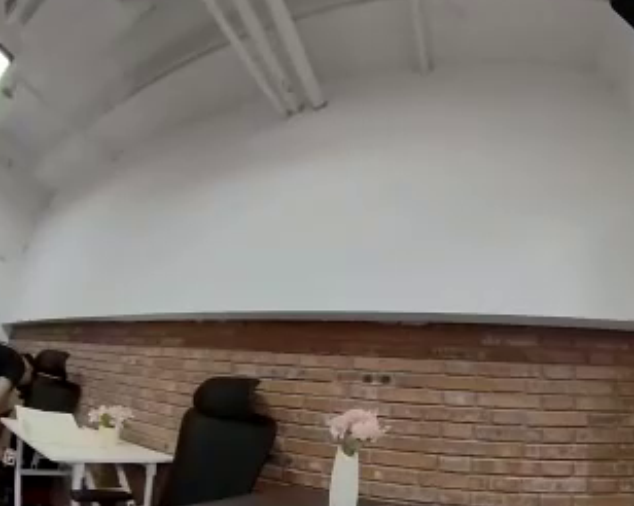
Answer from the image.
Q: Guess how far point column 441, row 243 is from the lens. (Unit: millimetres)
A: 1173
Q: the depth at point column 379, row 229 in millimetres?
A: 1333
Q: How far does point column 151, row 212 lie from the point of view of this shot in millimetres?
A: 2276
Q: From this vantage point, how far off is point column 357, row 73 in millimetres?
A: 2195
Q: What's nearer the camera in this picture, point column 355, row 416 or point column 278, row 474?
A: point column 355, row 416
